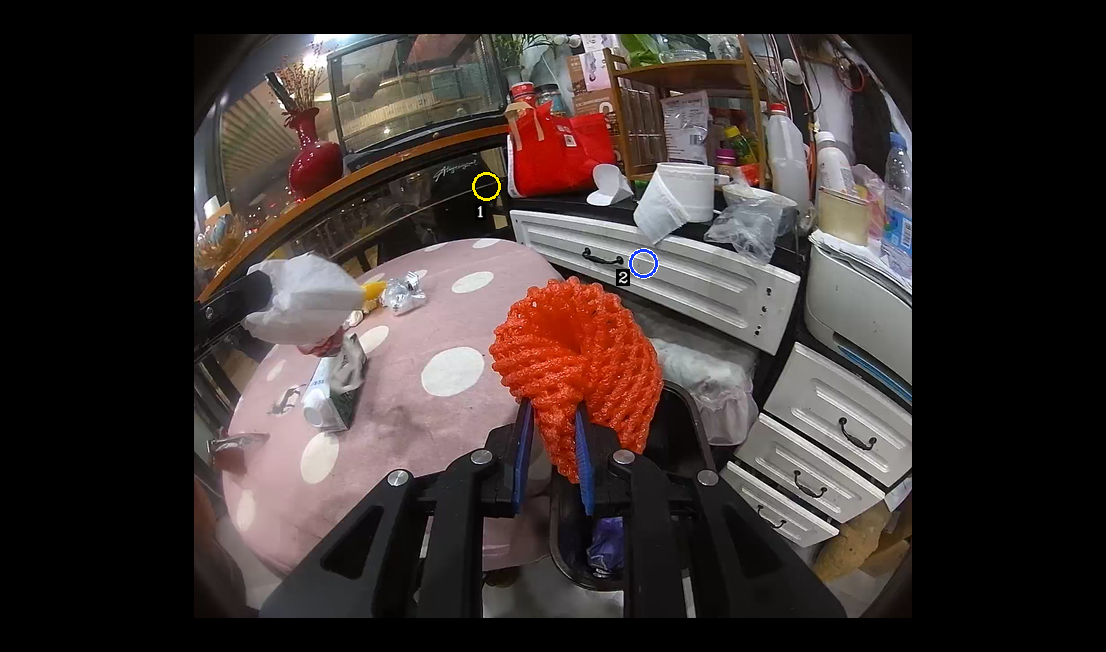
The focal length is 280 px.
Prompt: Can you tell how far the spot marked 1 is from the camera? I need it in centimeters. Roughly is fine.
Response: Approx. 126 cm.

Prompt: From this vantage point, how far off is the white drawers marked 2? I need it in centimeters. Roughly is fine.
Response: Approx. 49 cm.

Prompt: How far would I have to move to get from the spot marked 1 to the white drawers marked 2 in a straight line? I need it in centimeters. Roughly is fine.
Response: Approx. 114 cm.

